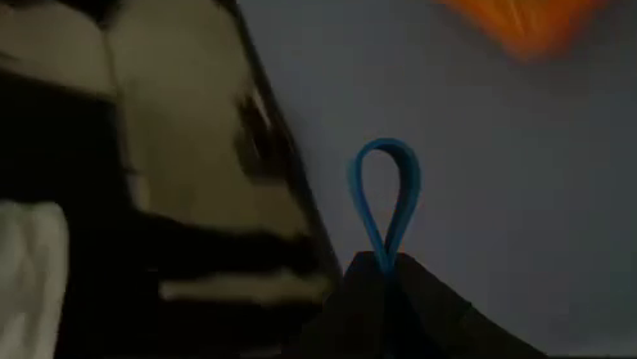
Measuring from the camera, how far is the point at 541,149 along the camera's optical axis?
10.20 inches

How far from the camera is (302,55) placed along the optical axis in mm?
409

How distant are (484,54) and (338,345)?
0.279m

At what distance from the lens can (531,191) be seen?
261 millimetres

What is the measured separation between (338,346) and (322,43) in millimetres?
364

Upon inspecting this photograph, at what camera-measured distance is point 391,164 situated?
1.100ft

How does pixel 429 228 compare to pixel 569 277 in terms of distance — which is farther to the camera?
pixel 429 228

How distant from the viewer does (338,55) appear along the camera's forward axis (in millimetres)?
379

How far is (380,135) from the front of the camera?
0.343 metres

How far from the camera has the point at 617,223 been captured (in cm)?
22.8

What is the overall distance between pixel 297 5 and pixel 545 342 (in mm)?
358

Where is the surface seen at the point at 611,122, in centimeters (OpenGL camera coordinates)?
(17.1, 3.3, -23.4)

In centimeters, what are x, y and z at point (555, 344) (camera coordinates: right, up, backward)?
(14.6, -10.1, -24.4)

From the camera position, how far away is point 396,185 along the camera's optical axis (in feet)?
1.082

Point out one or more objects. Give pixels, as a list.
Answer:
- teal-blue band [388,203]

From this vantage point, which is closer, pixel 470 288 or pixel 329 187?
pixel 470 288

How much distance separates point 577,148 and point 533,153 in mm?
25

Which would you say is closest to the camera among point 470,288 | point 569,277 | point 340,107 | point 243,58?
point 569,277
